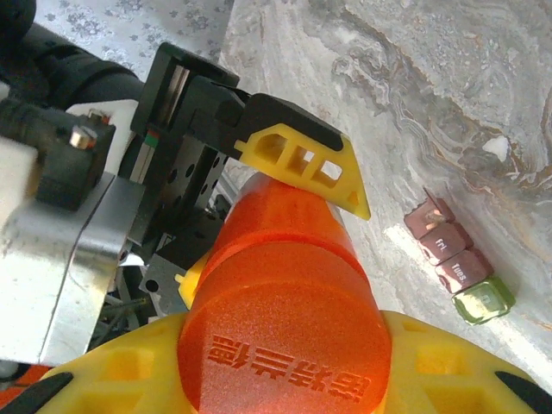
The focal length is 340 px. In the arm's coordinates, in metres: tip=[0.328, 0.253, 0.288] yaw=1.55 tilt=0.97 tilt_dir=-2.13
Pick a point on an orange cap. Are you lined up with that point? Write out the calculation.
Orange cap: at (285, 335)
Going straight down, the gripper lands at: (551, 245)
Offset right in the image ≈ 0.018 m (measured parallel to the ground, though from here the point appears left of the landing spot)
Offset up in the image ≈ 0.008 m (measured parallel to the ground, though from here the point appears below the landing spot)
Image right, in the arm's axes = (cos(yaw), sin(yaw)) = (cos(1.55), sin(1.55)) = (0.021, 1.000)
Image up, in the arm's axes = (-sin(yaw), cos(yaw)) = (-1.000, 0.021)
Move = offset right * image right + offset up * image up = 0.018 * (0.021, 1.000) + 0.008 * (-1.000, 0.021) = (-0.008, 0.018) m
New position = tip + move = (0.328, 0.253) + (-0.008, 0.018) = (0.320, 0.271) m
Distance to move = sqrt((-0.008)^2 + 0.018^2) = 0.01970 m
Lined up (within 0.02 m)? 0.01970 < 0.02, so yes
